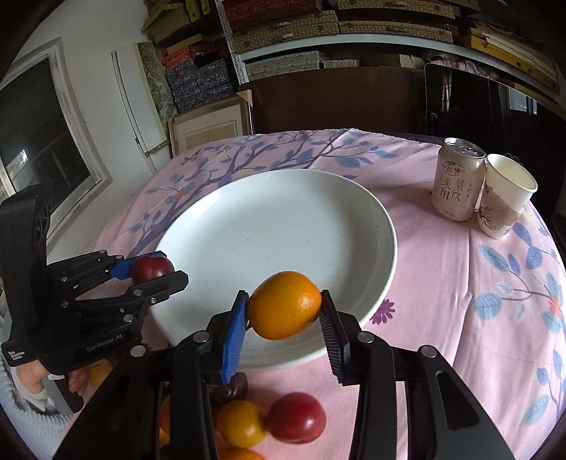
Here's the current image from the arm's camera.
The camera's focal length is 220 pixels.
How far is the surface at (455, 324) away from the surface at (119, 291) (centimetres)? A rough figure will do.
40 cm

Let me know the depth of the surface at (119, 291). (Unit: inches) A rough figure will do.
10 in

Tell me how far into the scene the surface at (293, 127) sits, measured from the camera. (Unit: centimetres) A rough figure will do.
102 cm

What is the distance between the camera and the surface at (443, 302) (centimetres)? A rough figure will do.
15 cm

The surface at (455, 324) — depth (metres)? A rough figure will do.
0.13 m

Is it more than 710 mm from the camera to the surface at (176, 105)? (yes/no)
Yes

